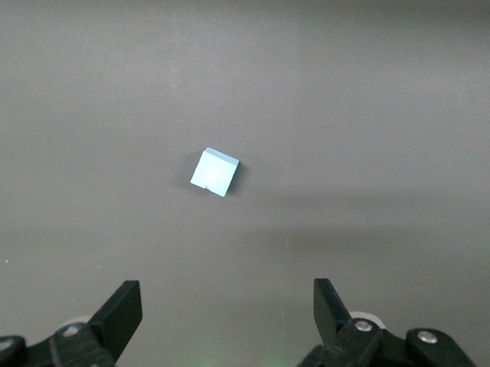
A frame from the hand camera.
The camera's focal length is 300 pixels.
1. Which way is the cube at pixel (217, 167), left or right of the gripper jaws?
Left!
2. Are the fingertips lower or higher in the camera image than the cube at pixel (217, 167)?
The fingertips are lower in the camera image.
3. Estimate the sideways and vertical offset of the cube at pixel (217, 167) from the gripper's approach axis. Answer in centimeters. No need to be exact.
Move 4 cm to the left and 6 cm up.
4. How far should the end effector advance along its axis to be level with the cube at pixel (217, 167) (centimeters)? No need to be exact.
33 cm from the fingertips.
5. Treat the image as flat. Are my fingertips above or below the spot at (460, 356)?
The fingertips appear above the spot at (460, 356) in the image.
